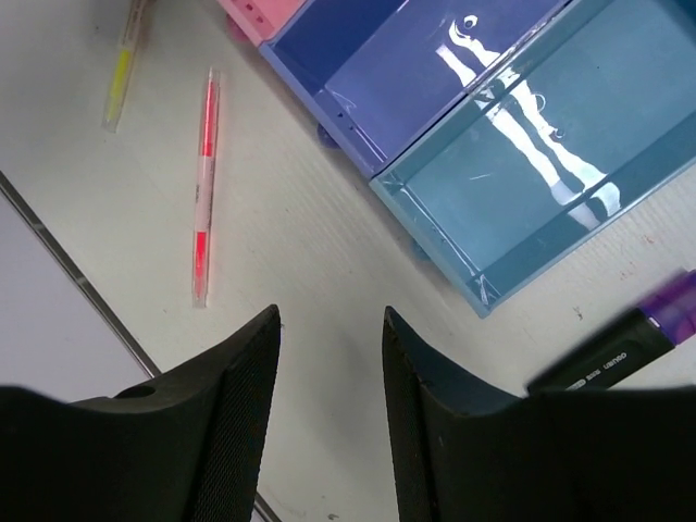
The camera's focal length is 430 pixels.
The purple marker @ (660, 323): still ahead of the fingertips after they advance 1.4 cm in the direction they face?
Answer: Yes.
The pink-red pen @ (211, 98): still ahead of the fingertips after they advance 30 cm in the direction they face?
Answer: No.
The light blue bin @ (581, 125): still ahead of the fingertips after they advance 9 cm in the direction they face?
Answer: Yes.
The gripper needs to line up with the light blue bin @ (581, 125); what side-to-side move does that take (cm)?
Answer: right by 13
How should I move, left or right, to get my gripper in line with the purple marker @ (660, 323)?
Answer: right
